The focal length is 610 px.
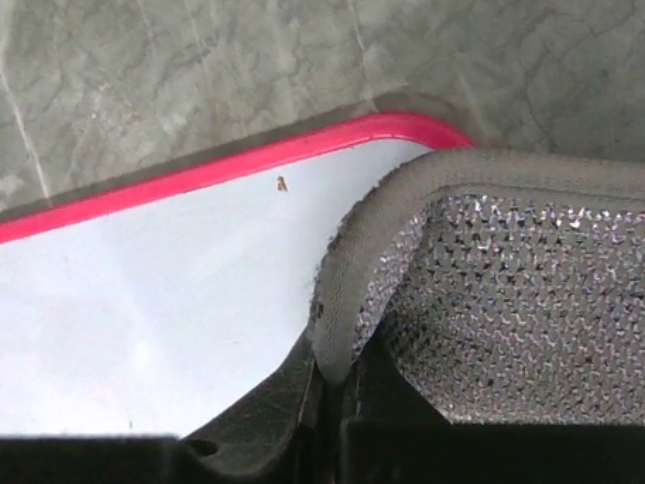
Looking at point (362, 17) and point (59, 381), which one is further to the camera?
point (59, 381)

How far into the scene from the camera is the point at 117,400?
19.3 centimetres

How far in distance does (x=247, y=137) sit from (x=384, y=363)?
0.231ft

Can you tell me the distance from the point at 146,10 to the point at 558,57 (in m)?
0.096

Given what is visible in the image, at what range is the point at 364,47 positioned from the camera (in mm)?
136

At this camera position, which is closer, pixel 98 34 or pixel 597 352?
pixel 597 352

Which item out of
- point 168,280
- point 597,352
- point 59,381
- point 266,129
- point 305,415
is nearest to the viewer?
point 305,415

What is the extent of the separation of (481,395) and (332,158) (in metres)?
0.066

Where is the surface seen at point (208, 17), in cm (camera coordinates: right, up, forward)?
(-2.6, 5.2, 14.7)

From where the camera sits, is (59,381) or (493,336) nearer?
(493,336)

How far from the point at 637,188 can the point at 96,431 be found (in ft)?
0.569

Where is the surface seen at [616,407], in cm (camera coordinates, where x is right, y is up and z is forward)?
(6.7, -3.8, 13.4)

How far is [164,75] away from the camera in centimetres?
15.5

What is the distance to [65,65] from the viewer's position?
0.537 feet

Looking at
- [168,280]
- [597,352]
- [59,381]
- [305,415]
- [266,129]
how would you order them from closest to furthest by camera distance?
[305,415] < [597,352] < [266,129] < [168,280] < [59,381]

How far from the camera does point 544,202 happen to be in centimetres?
11.6

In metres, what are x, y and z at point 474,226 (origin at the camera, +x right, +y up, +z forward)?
(0.031, 0.003, 0.120)

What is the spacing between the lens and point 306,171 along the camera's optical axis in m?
0.148

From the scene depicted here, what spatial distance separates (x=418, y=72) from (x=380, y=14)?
0.015 meters

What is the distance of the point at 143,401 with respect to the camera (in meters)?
0.189

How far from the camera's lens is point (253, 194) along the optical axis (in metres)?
0.155

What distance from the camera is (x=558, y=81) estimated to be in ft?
0.410

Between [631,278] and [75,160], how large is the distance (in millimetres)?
142
